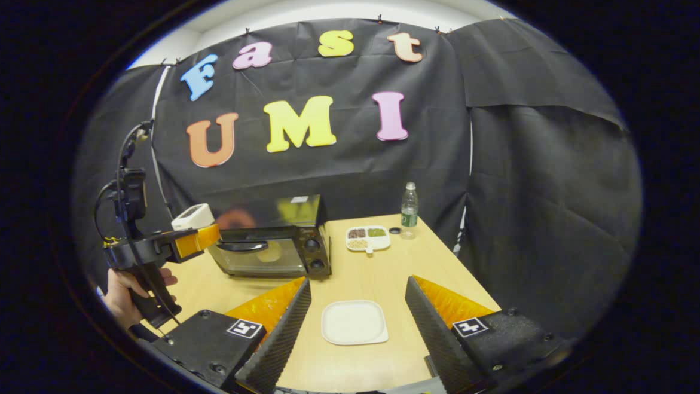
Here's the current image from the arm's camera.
- In this picture, how far from the camera is the white plate @ <354, 322>?
- 0.343 m
- Give me the depth of the point at <318, 226>.
- 0.458 m
- Guess how far the nearly shut oven @ <274, 238> is from the lens.
- 0.437 m
- The point at <341, 304> and the point at <455, 179>: which is further from the camera?
- the point at <455, 179>
- How far away does the point at <268, 186> sit from the point where this was shot?
- 0.952 m
- Need depth of the point at <225, 207> from the camera.
- 0.887 m
- Along the viewing direction, how far away is the point at <261, 167>?
- 0.923 m
